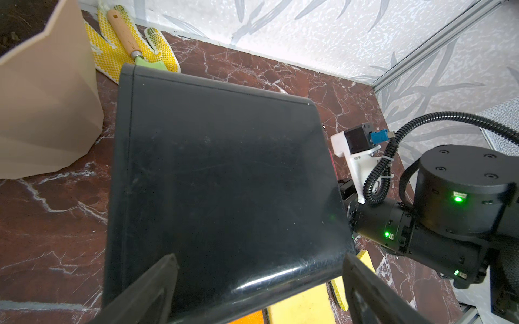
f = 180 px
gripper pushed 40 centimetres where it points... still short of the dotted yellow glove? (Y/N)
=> N
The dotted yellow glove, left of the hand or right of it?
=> left
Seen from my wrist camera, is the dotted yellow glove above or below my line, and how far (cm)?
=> 9.7 centimetres up
